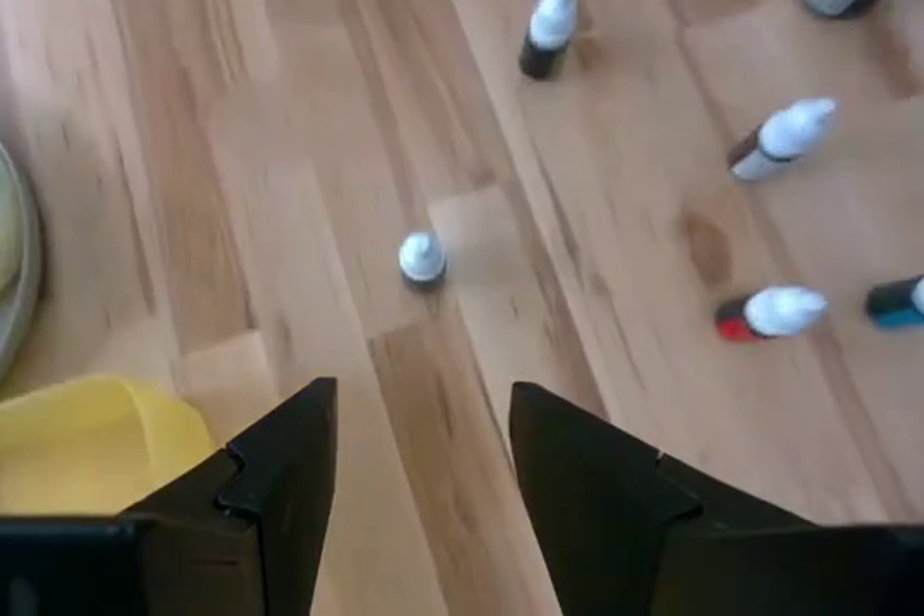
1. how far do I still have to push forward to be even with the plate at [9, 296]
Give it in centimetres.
14.5 cm
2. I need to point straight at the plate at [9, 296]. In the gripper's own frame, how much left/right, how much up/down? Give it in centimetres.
Left by 18.4 cm, down by 2.5 cm
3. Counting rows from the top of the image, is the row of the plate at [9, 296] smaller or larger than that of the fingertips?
Smaller
